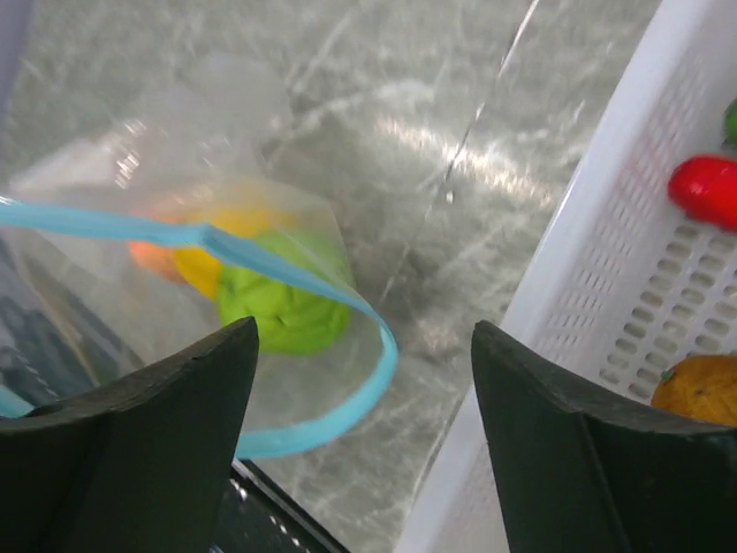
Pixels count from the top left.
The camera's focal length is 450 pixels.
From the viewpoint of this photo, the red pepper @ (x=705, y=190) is 20 centimetres away.
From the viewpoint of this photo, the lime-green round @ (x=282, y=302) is 21 centimetres away.
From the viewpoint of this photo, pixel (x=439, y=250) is 29 centimetres away.
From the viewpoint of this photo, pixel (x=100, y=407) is 8 centimetres away.
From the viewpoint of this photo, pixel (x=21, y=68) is 49 centimetres away.
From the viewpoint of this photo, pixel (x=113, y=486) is 7 centimetres away.
